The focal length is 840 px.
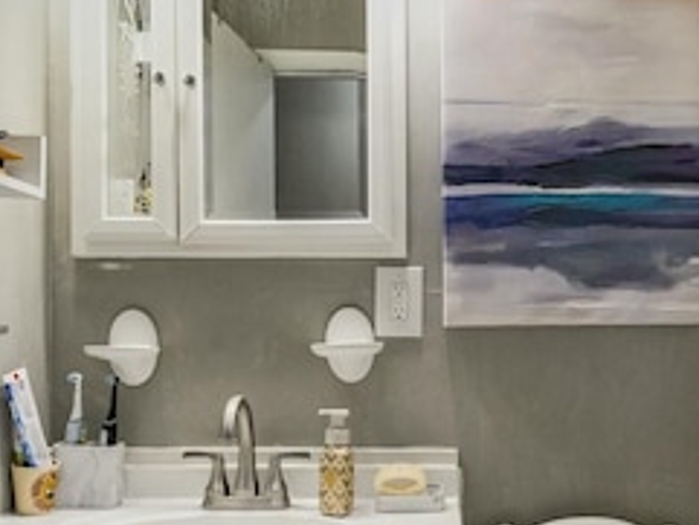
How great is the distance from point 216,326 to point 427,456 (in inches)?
19.6

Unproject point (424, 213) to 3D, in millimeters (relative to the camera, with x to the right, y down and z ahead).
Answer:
(160, -93, 1713)

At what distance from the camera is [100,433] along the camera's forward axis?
1.71 metres

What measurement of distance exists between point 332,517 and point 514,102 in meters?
0.88

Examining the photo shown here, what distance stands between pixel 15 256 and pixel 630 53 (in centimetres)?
124

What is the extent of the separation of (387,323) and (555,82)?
1.92ft

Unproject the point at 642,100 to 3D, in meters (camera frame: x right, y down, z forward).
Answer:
(0.59, -0.32, 1.67)

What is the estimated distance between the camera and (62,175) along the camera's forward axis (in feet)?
5.92

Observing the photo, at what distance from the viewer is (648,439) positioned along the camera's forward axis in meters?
1.62

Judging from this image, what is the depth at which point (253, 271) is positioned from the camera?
1734 mm

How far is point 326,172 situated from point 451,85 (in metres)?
0.30

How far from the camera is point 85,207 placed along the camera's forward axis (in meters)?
1.75

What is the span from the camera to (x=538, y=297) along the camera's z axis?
5.39 feet

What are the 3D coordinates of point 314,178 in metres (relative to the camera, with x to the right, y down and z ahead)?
(-0.06, -0.16, 1.71)

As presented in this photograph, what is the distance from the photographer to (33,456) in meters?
1.58

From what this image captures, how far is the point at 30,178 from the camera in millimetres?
1524

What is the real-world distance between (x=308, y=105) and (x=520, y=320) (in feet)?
1.96

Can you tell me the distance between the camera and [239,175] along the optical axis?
1.73m
